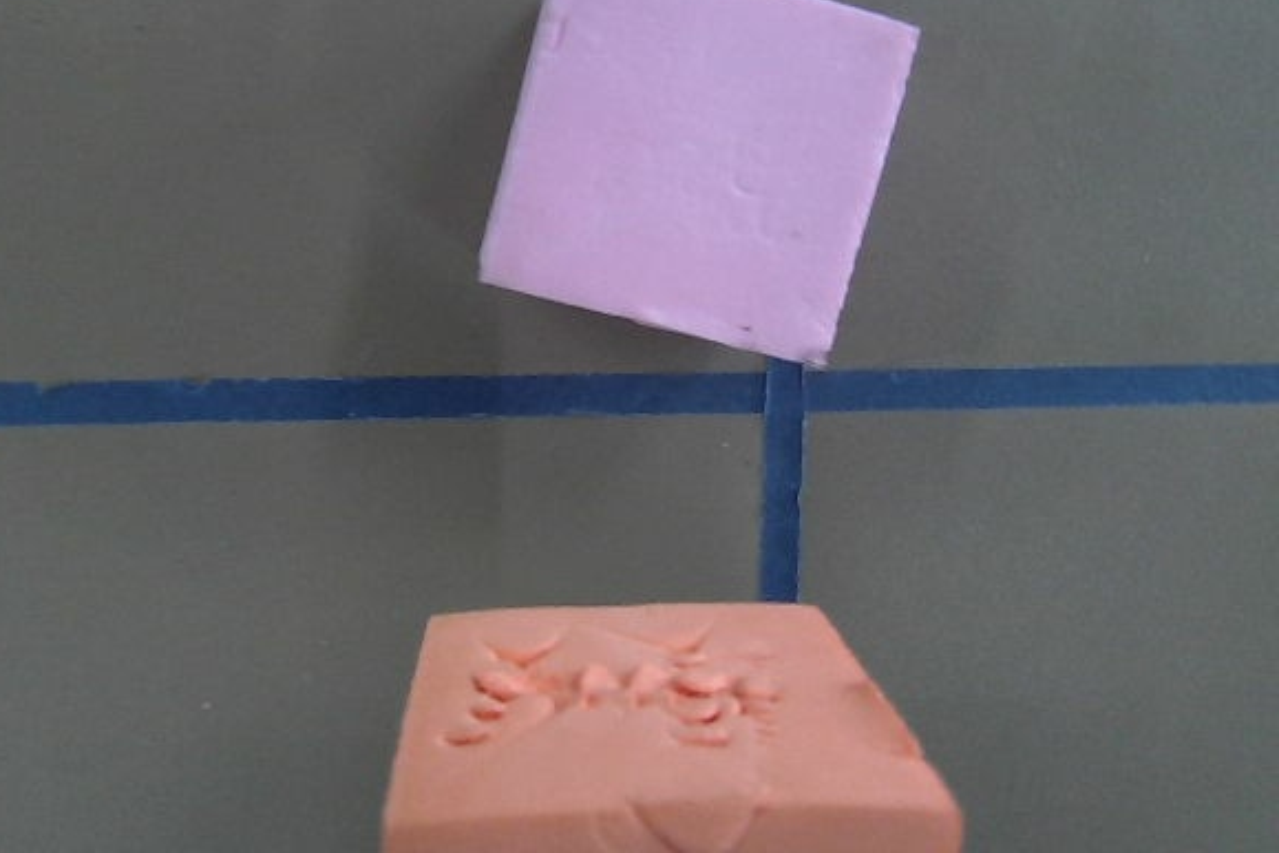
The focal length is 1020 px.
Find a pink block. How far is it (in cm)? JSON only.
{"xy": [707, 111], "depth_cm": 17.1}
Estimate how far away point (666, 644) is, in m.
0.139
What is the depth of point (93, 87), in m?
0.217
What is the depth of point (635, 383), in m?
0.236
